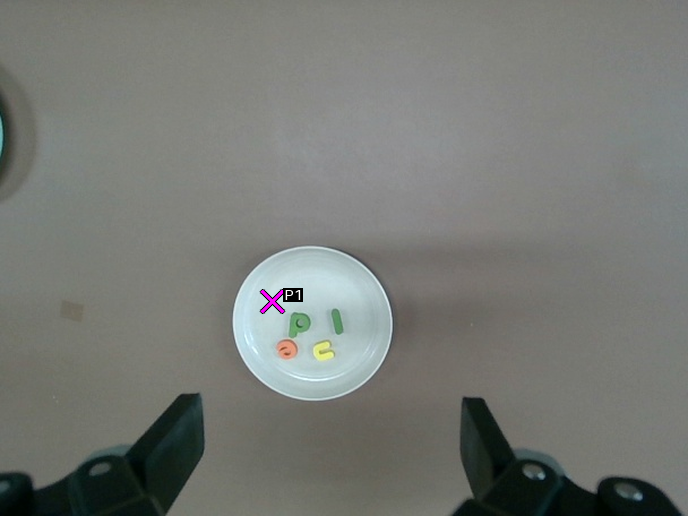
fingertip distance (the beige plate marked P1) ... 41.3 centimeters
